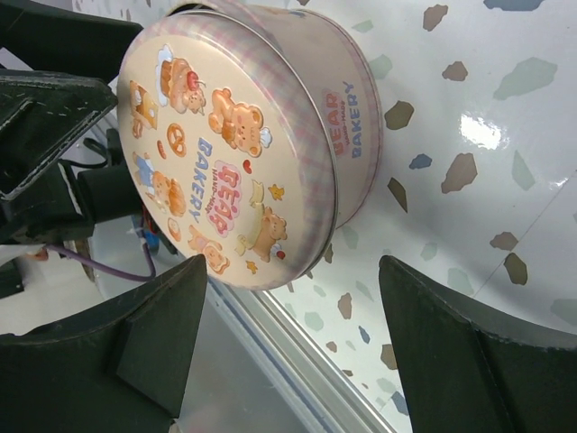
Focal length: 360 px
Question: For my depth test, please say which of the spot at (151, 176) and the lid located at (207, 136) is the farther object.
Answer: The spot at (151, 176).

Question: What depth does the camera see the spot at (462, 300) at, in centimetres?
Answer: 9.4 cm.

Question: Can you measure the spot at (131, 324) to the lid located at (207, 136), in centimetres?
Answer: 9.2 cm.

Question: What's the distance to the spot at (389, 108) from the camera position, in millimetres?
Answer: 170 mm.

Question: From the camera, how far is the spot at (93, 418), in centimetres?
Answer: 7.0 cm.

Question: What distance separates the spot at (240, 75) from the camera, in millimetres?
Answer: 128 mm.

